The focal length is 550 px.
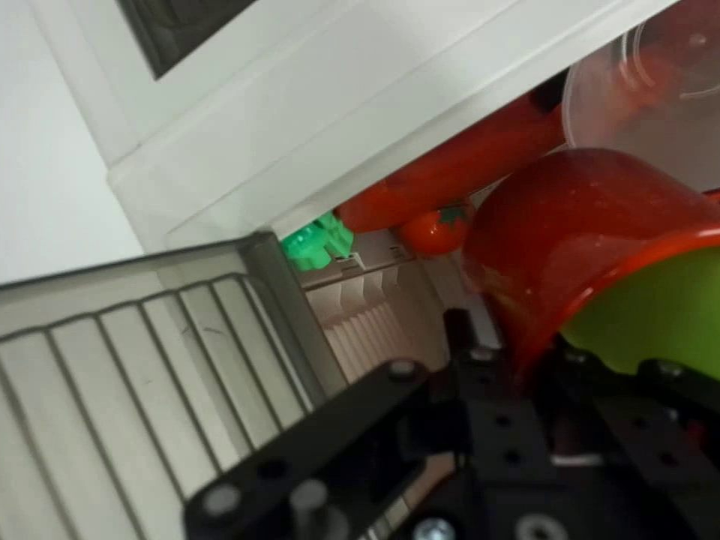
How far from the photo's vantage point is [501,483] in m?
0.080

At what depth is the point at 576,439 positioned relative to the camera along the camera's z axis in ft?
0.357

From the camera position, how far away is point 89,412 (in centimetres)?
11.9

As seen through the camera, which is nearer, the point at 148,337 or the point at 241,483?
the point at 241,483

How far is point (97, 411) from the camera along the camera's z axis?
0.395 feet

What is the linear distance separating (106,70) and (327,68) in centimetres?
8.0

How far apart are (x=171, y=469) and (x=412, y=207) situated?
0.241m

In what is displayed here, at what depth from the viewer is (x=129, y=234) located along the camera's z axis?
7.75 inches

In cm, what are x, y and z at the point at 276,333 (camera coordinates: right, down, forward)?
(-2.5, 1.9, 16.8)

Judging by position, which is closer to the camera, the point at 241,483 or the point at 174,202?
the point at 241,483

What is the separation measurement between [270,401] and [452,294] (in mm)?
321

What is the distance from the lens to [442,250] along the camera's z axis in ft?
1.342

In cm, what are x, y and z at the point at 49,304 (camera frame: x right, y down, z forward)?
(-6.6, 0.7, 12.1)

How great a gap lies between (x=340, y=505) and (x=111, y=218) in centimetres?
14.4

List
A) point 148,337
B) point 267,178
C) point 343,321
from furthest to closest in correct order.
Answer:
point 343,321, point 267,178, point 148,337

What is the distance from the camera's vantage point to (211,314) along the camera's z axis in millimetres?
153

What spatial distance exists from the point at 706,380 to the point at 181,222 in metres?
0.158

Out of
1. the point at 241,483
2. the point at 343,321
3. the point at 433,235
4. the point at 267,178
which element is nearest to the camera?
the point at 241,483

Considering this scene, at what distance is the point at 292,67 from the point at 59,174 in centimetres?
8.6

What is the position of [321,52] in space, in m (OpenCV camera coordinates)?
(-0.012, -0.066, 0.167)

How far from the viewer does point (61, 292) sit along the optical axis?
12.3cm

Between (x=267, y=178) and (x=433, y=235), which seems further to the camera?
(x=433, y=235)

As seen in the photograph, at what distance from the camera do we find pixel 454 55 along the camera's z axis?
0.155 metres
